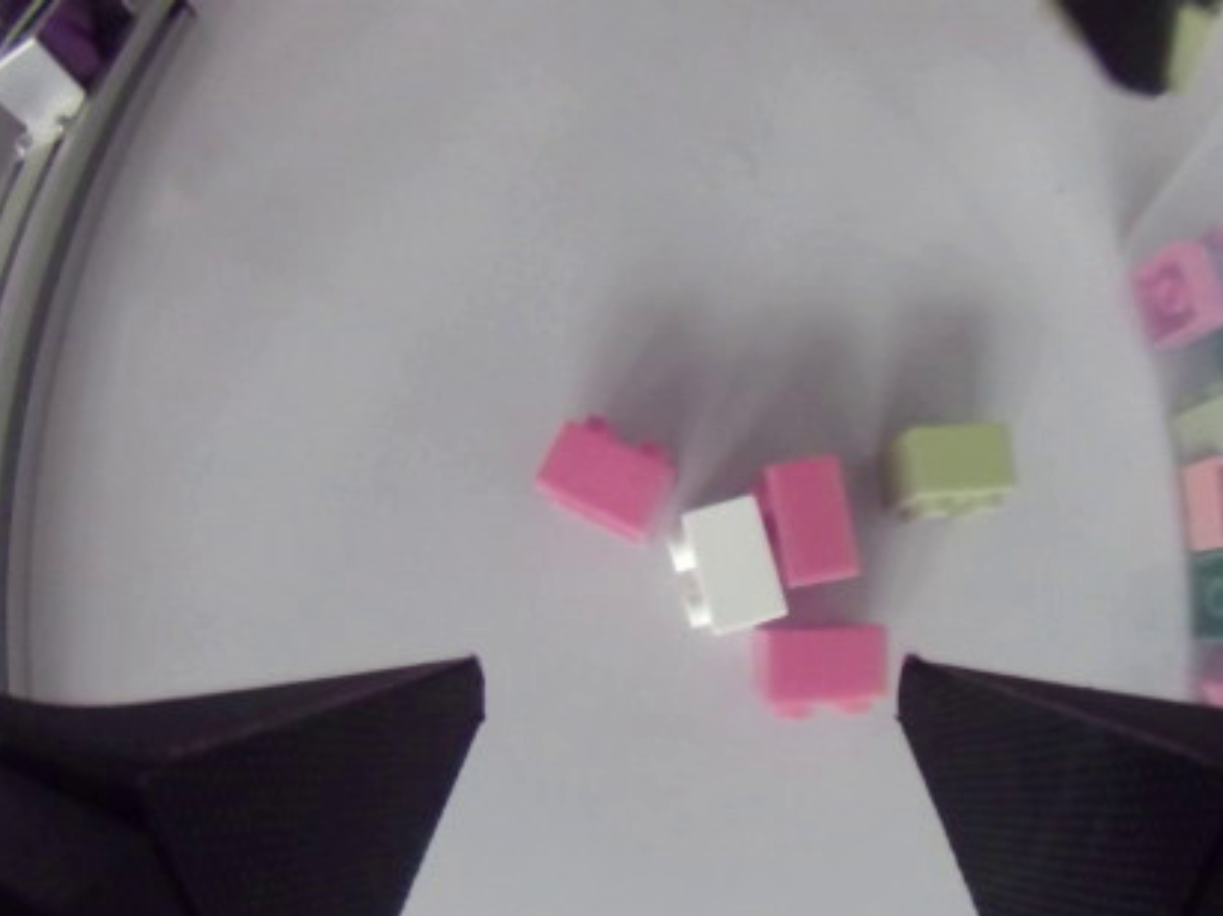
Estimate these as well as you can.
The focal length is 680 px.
Looking at the picture, what's the actual width of the white brick @ (x=733, y=560)?
0.9 inches
Give me the depth of the green brick @ (x=953, y=465).
6.9 inches
Guess how far the white brick @ (x=733, y=560) is from the lens.
6.7 inches
